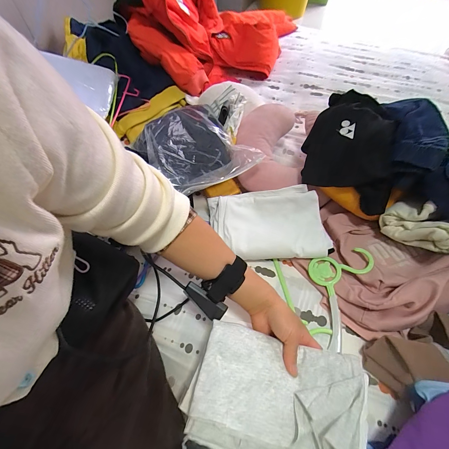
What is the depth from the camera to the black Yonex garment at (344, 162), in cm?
50.7
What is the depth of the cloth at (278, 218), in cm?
49.3
